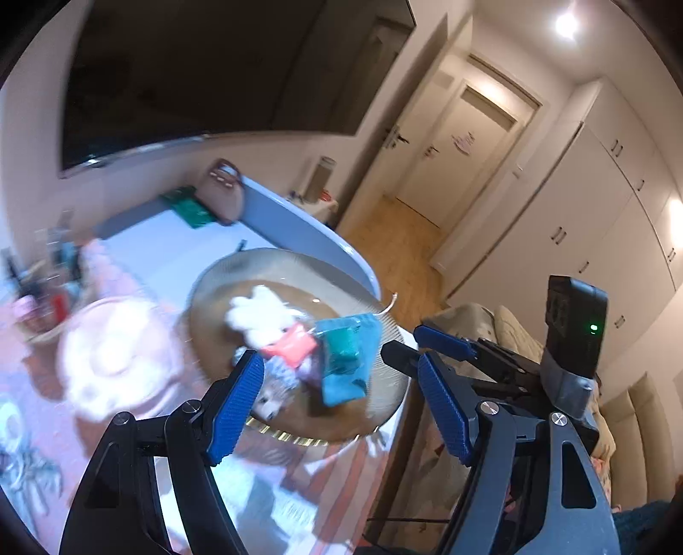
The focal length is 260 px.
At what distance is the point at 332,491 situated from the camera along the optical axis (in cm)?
22.2

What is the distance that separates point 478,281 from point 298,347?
87.02 inches

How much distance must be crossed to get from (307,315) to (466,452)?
344 mm

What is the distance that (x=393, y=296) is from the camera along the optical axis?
215.8cm

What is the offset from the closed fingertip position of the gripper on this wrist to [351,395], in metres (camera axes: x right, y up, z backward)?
(0.014, -0.089, -0.144)

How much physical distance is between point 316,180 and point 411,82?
103.8 cm

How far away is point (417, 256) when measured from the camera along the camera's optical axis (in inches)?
115.56

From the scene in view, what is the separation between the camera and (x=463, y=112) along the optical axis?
2.857m

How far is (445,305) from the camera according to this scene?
2.425 metres

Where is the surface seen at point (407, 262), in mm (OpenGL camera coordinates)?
(720, 238, -2690)

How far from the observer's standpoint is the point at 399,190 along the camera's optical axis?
391.9 cm

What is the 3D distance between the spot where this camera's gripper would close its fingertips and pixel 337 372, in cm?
17.8

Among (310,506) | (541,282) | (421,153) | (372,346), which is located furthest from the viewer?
(421,153)

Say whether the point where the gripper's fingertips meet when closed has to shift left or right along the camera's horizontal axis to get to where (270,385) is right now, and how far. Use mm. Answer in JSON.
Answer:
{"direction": "left", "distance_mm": 66}

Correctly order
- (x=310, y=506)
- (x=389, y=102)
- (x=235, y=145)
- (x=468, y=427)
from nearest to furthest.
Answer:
(x=468, y=427), (x=310, y=506), (x=235, y=145), (x=389, y=102)

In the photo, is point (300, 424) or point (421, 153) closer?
point (300, 424)

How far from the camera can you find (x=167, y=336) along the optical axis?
0.856ft

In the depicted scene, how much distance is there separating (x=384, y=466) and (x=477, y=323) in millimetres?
1095

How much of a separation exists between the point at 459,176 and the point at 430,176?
0.445 metres

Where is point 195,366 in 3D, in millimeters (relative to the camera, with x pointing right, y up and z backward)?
(-164, -93, -258)

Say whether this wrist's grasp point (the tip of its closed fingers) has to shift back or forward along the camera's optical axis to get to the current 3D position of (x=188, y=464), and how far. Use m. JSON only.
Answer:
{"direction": "back", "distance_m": 0.079}

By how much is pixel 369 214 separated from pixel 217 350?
2697 mm

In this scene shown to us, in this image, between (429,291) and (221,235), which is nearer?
(221,235)

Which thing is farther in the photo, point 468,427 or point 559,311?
point 559,311

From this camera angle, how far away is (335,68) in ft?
1.546

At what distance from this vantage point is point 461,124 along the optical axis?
2.971 m

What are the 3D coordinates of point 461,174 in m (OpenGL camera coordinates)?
(1.852, 1.663, -3.403)
